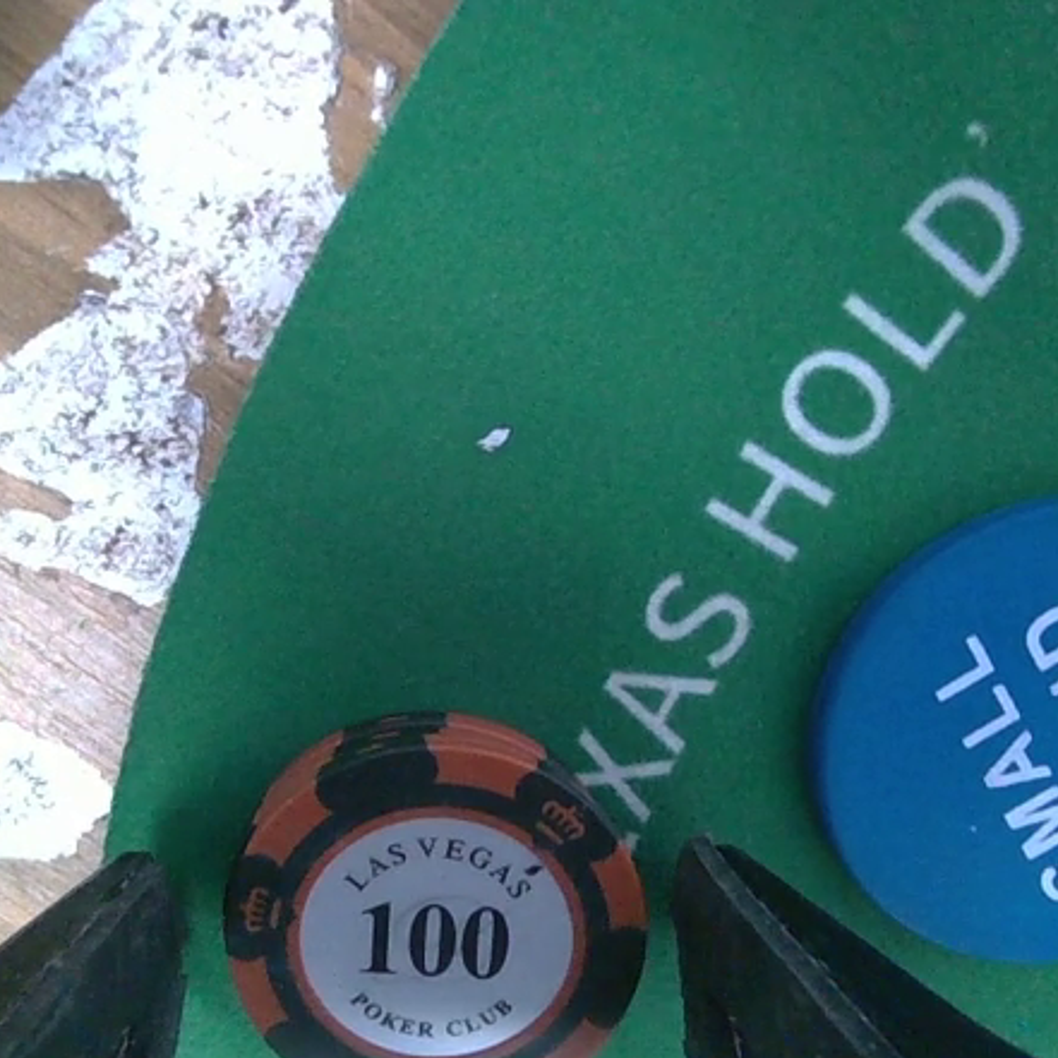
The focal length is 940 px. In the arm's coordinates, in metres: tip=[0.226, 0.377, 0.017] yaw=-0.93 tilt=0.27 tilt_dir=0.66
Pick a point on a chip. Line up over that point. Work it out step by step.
Chip: at (437, 917)
Spot straight below the gripper: (428, 902)
Gap right in the picture ≈ 0.001 m
Gap up in the picture ≈ 0.003 m
Picture right, in the arm's axes = (cos(yaw), sin(yaw)) = (cos(-0.93), sin(-0.93)) = (0.598, -0.802)
Picture up, in the arm's axes = (-sin(yaw), cos(yaw)) = (0.802, 0.598)
Move = gap right × picture right + gap up × picture up = 0.001 × (0.598, -0.802) + 0.003 × (0.802, 0.598) = (0.003, 0.001) m
Target = tip + move = (0.226, 0.377) + (0.003, 0.001) = (0.229, 0.378) m
Length of the move = √(0.003² + 0.001²) = 0.003 m
Lined up to begin with (within 0.02 m)? 0.003 < 0.02, so yes
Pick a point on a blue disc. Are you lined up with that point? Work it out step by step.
Blue disc: at (1004, 701)
Spot straight below the gripper: (428, 902)
Gap right in the picture ≈ 0.056 m
Gap up in the picture ≈ 0.021 m
Picture right, in the arm's axes = (cos(yaw), sin(yaw)) = (cos(-0.93), sin(-0.93)) = (0.598, -0.802)
Picture up, in the arm's axes = (-sin(yaw), cos(yaw)) = (0.802, 0.598)
Move = gap right × picture right + gap up × picture up = 0.056 × (0.598, -0.802) + 0.021 × (0.802, 0.598) = (0.050, -0.032) m
Target = tip + move = (0.226, 0.377) + (0.050, -0.032) = (0.276, 0.345) m
Length of the move = √(0.050² + (-0.032)²) = 0.059 m
Lined up (within 0.02 m)? 0.059 ≥ 0.02, so no
